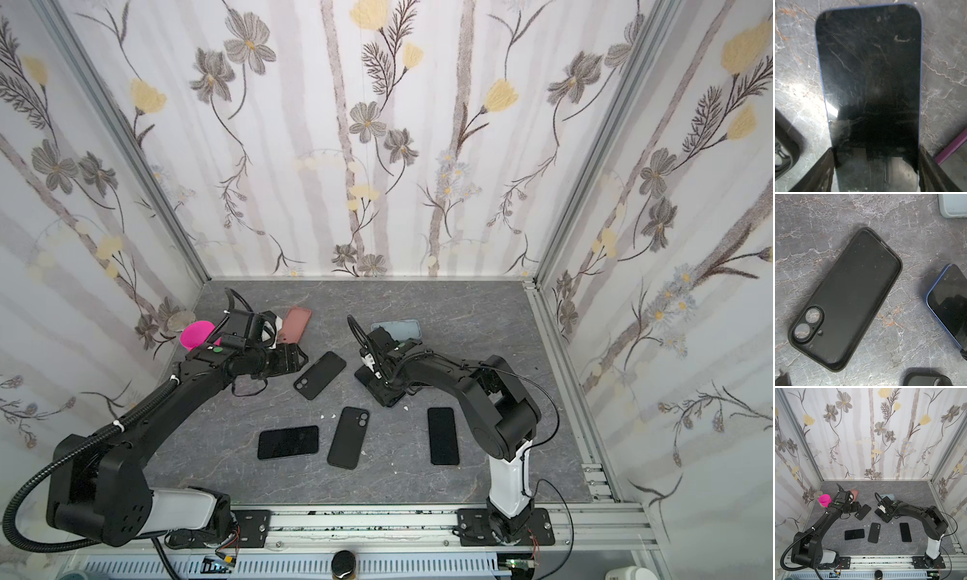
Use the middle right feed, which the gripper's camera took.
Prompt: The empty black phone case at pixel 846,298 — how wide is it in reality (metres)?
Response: I'd say 0.077 metres.

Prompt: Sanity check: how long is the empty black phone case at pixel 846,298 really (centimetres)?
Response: Around 15.4 centimetres, longest side.

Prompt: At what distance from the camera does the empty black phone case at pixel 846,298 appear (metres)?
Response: About 0.229 metres.

